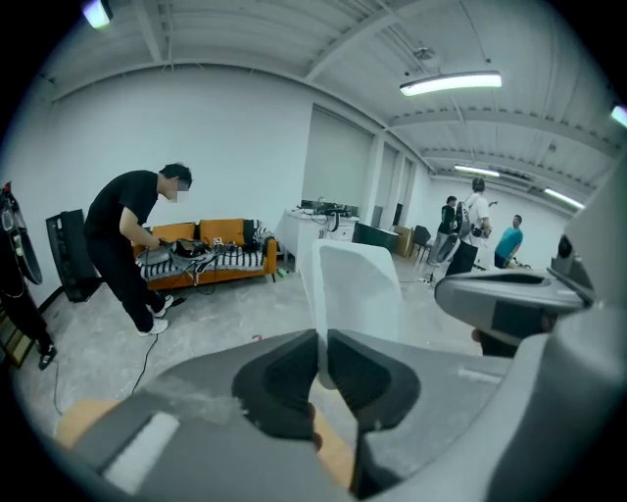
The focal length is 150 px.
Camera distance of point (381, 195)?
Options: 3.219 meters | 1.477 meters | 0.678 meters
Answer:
3.219 meters
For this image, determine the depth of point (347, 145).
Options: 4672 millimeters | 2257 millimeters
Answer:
2257 millimeters
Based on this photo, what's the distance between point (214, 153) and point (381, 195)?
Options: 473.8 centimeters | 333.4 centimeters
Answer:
333.4 centimeters
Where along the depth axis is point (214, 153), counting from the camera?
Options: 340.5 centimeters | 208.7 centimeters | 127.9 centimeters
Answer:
127.9 centimeters
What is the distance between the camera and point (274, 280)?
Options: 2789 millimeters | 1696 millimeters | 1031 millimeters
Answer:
1696 millimeters
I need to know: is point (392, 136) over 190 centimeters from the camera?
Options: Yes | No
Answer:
Yes
